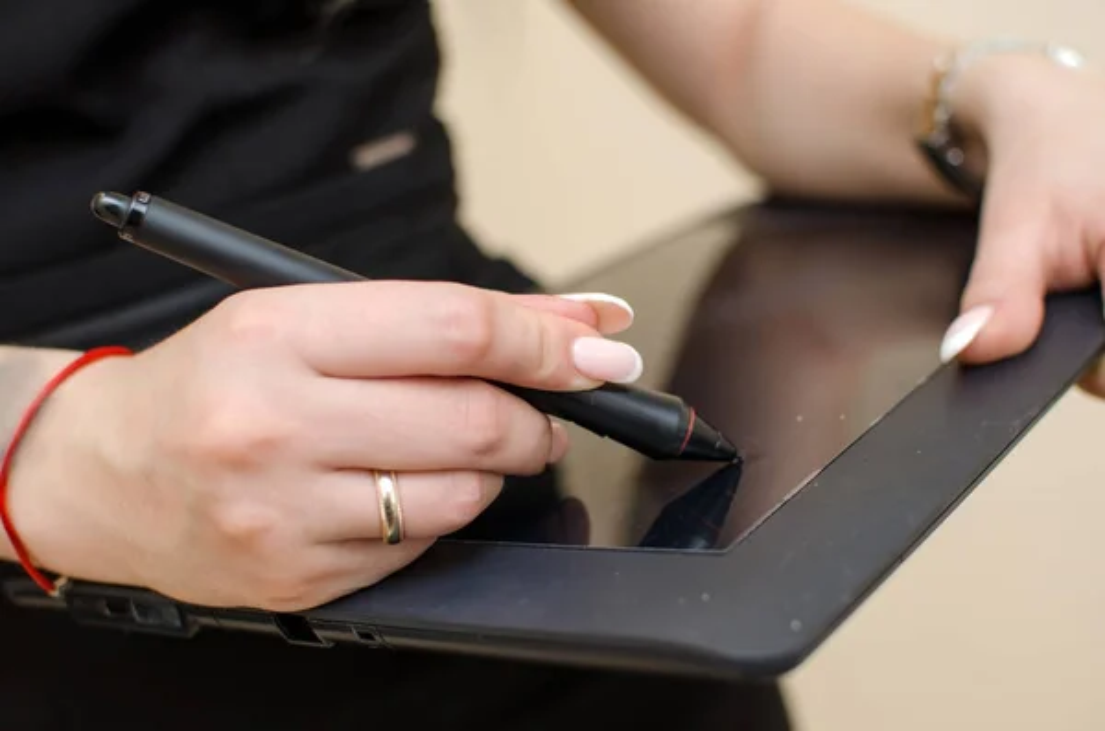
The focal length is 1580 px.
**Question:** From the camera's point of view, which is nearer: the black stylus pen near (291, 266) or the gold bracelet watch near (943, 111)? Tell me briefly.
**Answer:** Going with the black stylus pen.

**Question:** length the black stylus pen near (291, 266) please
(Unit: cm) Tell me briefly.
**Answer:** Somewhere around 15.5 centimetres.

